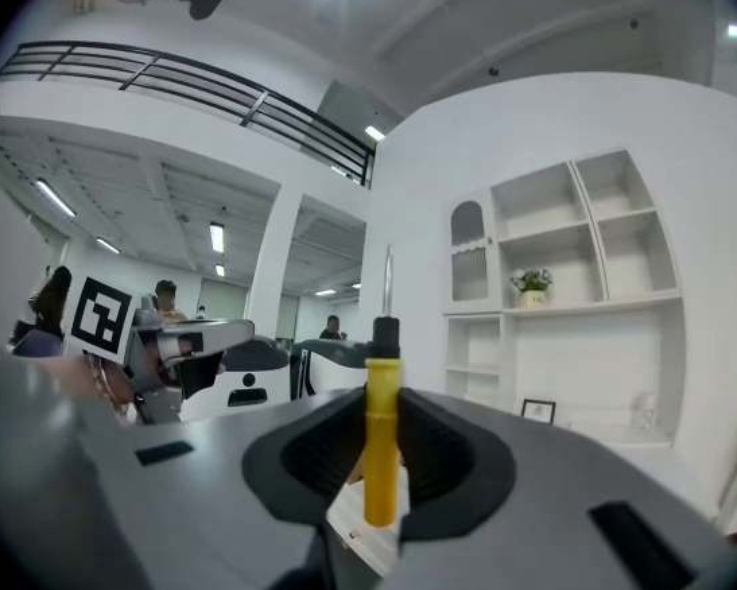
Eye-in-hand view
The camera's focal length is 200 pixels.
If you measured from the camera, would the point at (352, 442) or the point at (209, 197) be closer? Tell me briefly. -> The point at (352, 442), by the look of it.
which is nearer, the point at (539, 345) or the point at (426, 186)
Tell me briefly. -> Closer: the point at (539, 345)
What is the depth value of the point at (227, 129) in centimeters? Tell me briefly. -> Maybe 136 centimetres.
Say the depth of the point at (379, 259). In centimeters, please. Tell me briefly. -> Maybe 191 centimetres.
